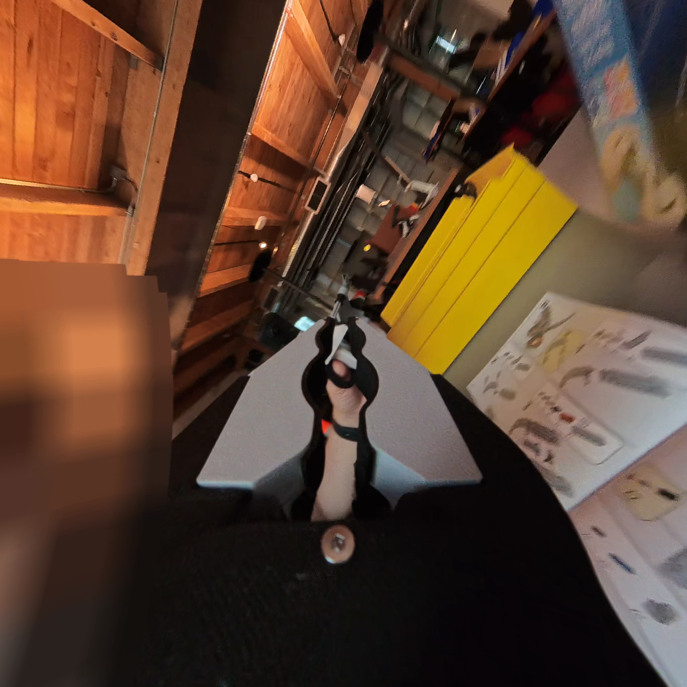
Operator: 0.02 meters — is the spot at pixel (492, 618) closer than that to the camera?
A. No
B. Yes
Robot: A
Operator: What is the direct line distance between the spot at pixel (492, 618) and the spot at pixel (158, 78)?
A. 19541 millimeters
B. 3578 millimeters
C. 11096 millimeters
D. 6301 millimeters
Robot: B
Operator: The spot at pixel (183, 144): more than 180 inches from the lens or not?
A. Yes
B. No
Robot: B
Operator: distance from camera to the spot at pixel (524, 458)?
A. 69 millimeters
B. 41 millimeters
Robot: A
